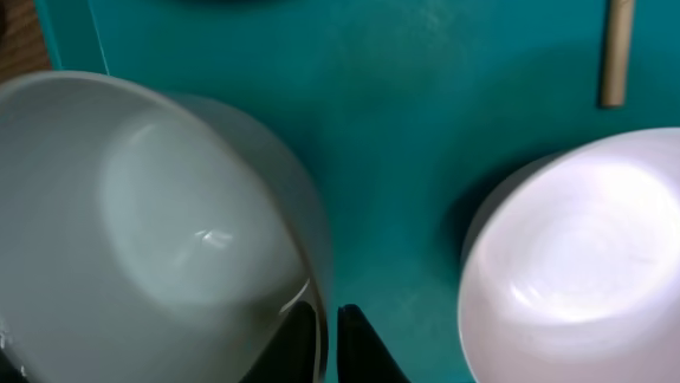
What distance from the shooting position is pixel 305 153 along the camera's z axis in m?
0.175

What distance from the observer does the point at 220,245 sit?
0.515 ft

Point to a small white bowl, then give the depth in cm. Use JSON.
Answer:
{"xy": [127, 232], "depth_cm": 14.3}

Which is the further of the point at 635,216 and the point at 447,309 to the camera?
the point at 447,309

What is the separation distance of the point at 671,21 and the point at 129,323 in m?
0.236

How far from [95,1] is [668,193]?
25.4 centimetres

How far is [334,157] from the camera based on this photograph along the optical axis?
0.174 m

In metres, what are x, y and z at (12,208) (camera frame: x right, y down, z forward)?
(-0.101, 0.005, 0.114)

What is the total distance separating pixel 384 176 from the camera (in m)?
0.174

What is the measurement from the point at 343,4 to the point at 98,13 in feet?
0.371

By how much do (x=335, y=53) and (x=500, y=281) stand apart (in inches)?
4.67

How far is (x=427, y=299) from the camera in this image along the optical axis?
18.4cm

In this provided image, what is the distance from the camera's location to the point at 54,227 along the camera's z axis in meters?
0.126

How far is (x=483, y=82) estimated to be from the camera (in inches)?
6.35

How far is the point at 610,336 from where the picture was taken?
0.166m

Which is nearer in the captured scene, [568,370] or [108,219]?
[108,219]

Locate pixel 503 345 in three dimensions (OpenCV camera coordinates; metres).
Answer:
(0.067, 0.063, 0.160)
